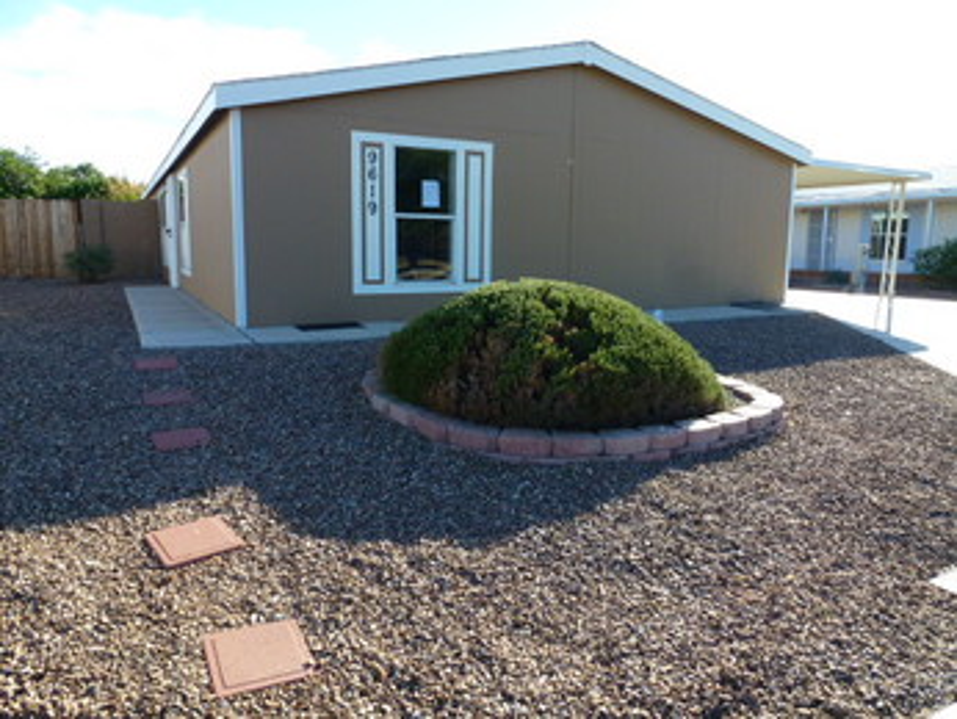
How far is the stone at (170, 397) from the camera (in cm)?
474.6
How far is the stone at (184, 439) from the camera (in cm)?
407.6
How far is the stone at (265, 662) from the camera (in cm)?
229.7
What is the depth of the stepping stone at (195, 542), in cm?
297.2
